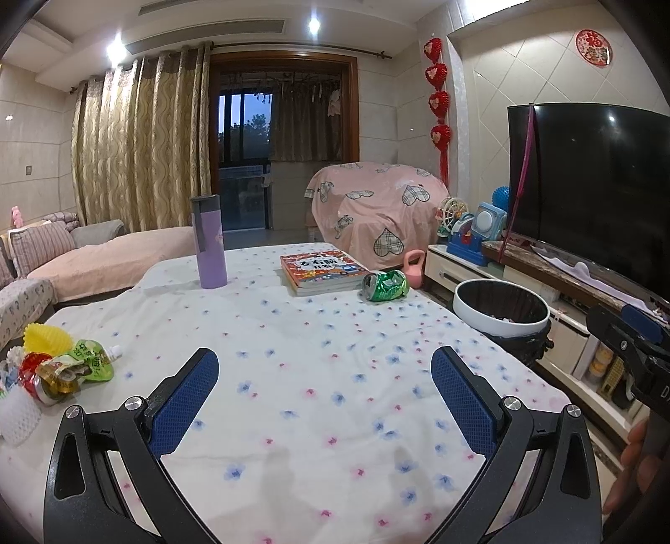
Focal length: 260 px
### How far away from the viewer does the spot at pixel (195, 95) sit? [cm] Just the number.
167.4

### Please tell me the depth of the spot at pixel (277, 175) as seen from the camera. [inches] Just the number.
137.5

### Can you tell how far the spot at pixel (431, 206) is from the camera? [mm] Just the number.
1564

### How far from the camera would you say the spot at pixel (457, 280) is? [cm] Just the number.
130.5

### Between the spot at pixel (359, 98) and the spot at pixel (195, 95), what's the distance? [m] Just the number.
1.575

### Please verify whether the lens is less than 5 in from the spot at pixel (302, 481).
nope

